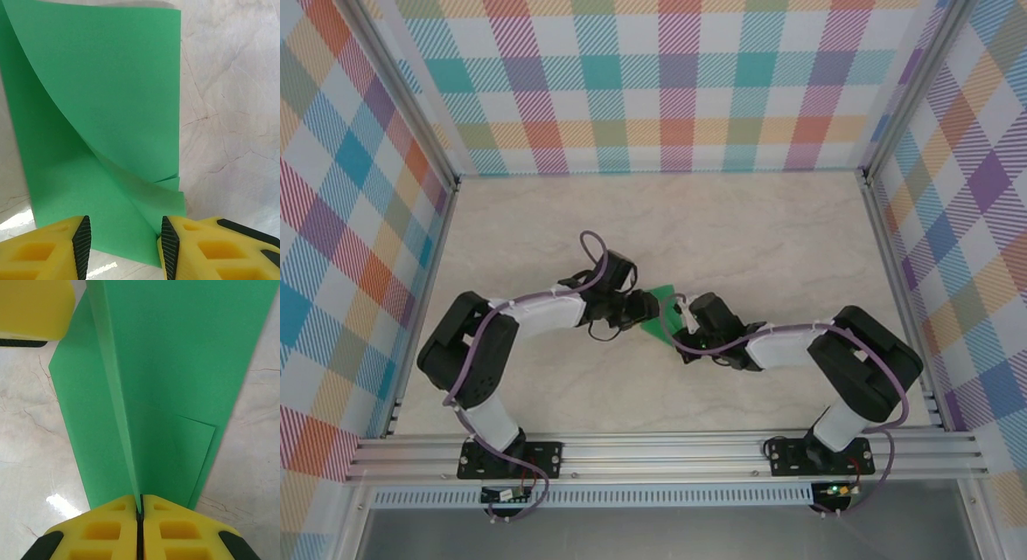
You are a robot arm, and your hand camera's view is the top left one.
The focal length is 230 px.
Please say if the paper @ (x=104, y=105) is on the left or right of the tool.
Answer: left
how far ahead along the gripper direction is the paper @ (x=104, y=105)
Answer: around 4.2 cm
